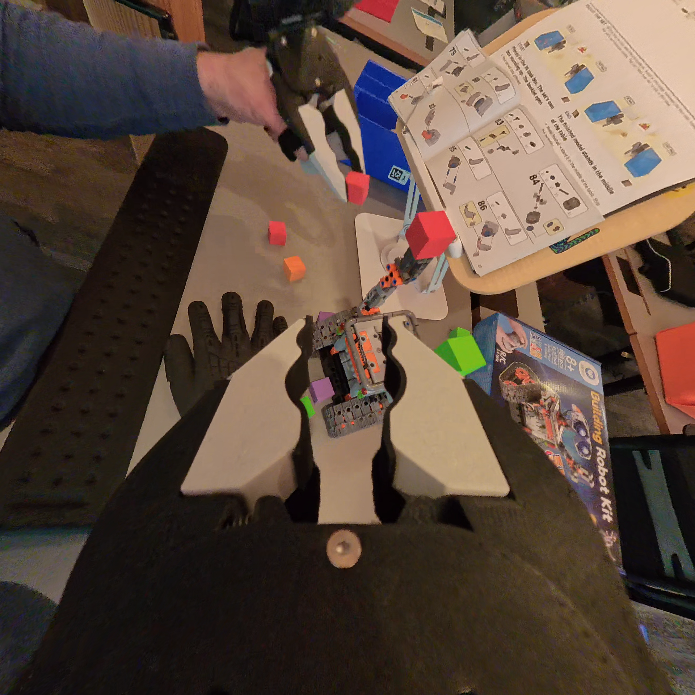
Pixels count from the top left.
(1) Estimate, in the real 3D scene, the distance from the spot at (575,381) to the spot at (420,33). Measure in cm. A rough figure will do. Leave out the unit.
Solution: 219
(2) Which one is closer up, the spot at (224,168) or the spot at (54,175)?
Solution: spot at (224,168)
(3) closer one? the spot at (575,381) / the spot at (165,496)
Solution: spot at (165,496)
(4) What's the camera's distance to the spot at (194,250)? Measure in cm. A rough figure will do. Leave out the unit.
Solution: 43
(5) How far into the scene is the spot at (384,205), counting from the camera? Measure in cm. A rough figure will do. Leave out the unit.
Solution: 60
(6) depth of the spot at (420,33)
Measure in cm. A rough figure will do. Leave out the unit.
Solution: 166
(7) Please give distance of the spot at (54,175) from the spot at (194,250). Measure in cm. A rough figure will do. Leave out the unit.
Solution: 187
